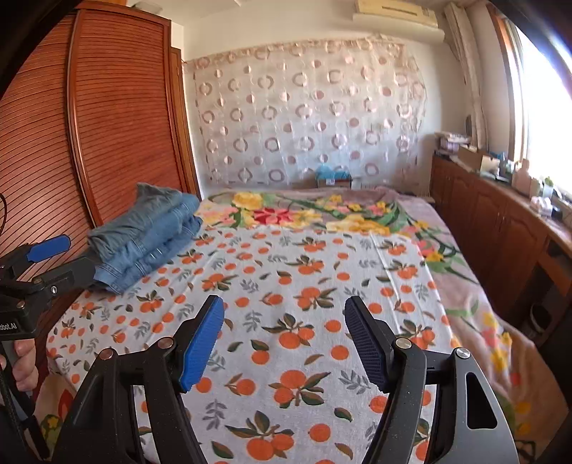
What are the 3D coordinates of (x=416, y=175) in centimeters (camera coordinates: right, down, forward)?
(133.5, -68.2, 187.4)

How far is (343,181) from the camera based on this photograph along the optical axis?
6.206 feet

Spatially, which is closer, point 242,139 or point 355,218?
point 355,218

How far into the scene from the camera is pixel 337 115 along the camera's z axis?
1750mm

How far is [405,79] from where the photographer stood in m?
1.40

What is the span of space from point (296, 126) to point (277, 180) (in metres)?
0.58

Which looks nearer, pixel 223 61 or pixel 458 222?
pixel 458 222

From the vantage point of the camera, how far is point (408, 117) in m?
1.60

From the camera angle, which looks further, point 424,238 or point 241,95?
point 241,95

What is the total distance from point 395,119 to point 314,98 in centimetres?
78.6

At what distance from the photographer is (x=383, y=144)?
5.894 ft

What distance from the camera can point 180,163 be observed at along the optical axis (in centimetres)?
122.2

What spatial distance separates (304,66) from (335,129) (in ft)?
2.29

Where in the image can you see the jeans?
(139, 232)

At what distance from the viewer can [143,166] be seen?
0.91 meters

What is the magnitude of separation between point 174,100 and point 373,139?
1.71 metres

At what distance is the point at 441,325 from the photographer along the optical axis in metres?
0.29

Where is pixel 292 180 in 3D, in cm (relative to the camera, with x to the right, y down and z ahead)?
(8.0, -63.6, 216.6)
